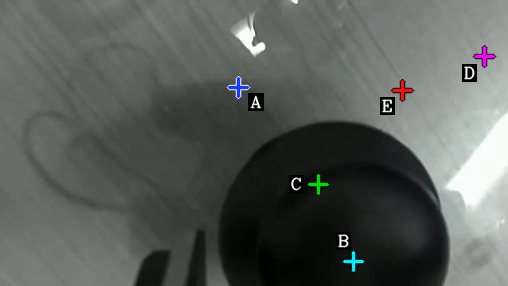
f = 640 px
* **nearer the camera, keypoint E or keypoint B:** keypoint B
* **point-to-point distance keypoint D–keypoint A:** 3.1 inches
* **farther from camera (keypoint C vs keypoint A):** keypoint A
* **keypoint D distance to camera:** 8.1 inches
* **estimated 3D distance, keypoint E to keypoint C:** 2.9 inches
